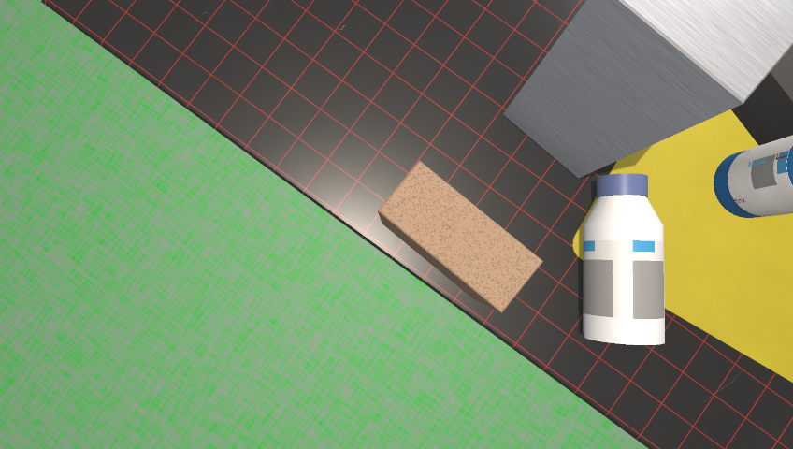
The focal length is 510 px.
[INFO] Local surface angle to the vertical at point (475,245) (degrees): 90
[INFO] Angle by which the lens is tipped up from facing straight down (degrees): 4
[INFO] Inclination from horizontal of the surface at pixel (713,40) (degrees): 0
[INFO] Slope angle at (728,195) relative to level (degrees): 89
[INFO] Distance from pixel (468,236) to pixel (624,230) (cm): 10.6
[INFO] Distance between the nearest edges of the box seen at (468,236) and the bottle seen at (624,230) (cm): 4.5
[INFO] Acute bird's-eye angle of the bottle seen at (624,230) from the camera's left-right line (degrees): 89
